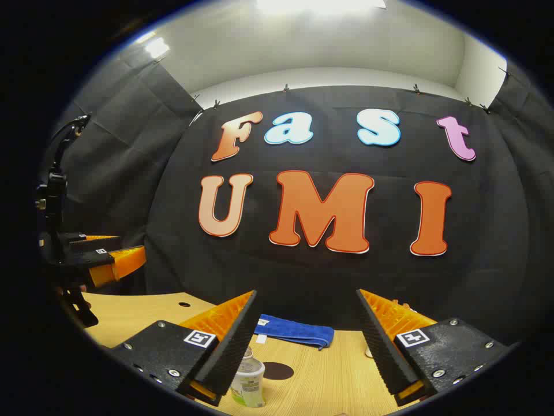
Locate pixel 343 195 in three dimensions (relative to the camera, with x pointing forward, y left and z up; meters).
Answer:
(0.595, -0.221, 0.049)

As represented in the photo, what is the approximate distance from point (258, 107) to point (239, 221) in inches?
29.80

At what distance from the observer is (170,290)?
710 mm

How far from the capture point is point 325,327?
522mm

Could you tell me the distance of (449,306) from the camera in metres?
0.35

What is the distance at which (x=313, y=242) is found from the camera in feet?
1.94

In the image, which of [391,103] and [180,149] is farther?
[180,149]

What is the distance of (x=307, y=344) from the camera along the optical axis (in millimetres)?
437

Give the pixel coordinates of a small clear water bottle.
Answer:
(249, 381)

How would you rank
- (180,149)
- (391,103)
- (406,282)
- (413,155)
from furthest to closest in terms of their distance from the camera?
(180,149), (391,103), (413,155), (406,282)

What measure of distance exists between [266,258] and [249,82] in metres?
1.51

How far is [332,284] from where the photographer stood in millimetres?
547

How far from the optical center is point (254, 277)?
25.47 inches

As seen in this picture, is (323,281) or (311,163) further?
(311,163)

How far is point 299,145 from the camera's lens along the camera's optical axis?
0.74 meters

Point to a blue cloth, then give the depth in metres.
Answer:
[296,330], 0.500 metres

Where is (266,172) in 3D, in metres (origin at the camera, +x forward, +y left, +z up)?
(0.735, 0.043, 0.161)

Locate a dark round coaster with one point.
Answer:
[277, 370]

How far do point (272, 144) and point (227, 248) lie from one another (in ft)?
1.74

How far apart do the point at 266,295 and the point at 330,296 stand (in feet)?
0.77
